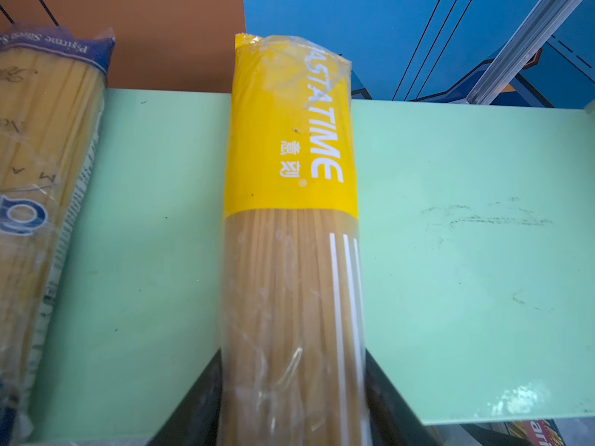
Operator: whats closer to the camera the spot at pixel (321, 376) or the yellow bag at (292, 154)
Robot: The spot at pixel (321, 376).
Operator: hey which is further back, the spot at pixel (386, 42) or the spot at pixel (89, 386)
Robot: The spot at pixel (386, 42).
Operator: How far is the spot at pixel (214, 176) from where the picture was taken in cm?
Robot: ~15.8 cm.
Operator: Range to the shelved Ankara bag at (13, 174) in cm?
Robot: ~11.4 cm.
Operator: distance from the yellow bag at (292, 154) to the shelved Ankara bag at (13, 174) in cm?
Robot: ~13.1 cm.
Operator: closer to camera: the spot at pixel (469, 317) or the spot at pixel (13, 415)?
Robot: The spot at pixel (13, 415).
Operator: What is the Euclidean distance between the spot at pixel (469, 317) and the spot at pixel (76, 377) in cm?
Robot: ~19.4 cm.
